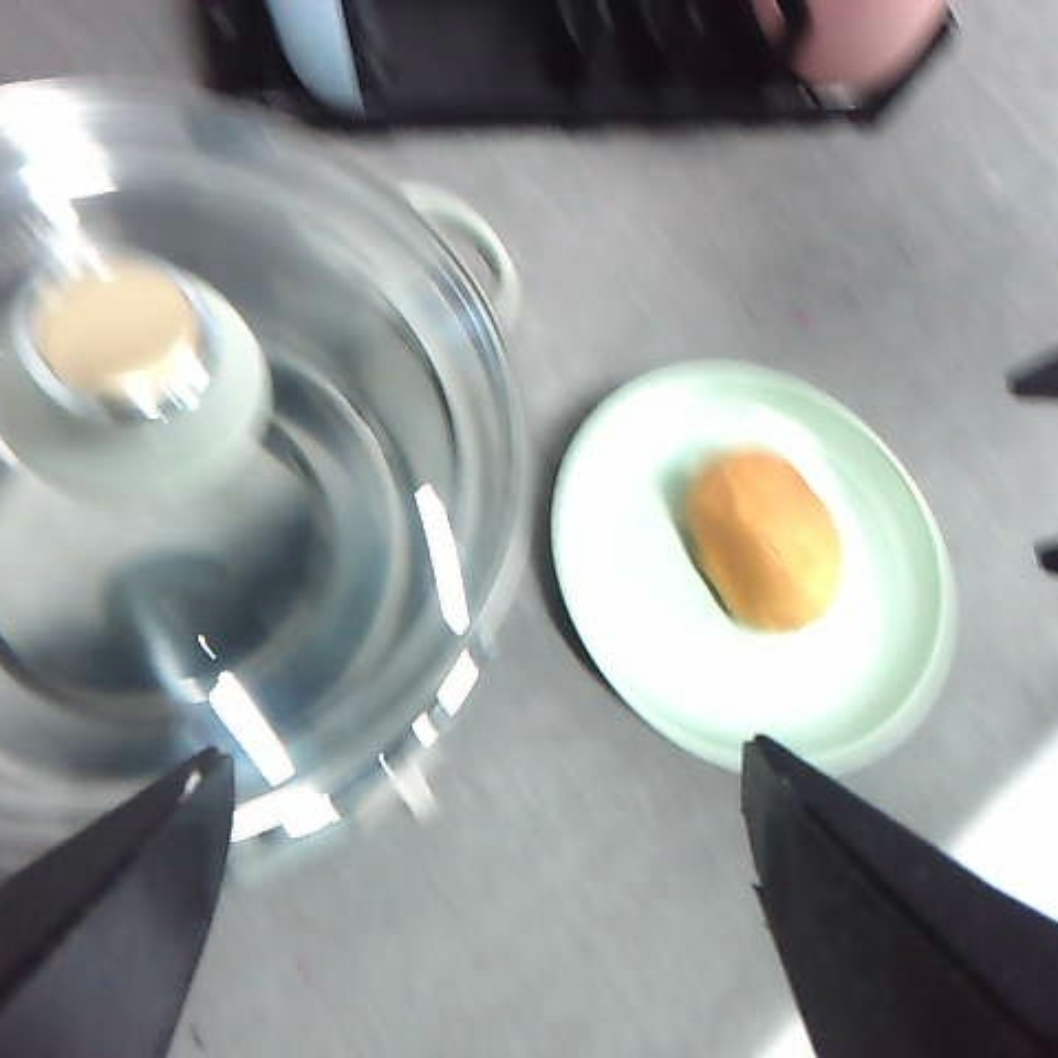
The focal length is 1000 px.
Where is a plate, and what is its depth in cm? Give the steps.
Position in the image: (838, 688)
Edge pixels: (595, 412), (911, 728)
Span in the image = sqrt((911 - 595)^2 + (728 - 412)^2) = 447 px
Physical span ≈ 21.5 cm
Distance = focal length * physical span / span in the image = 1000 * 21.5 / 447 = 48.1 cm
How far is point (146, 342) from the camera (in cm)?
25.5
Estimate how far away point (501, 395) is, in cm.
34.6
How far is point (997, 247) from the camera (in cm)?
62.3
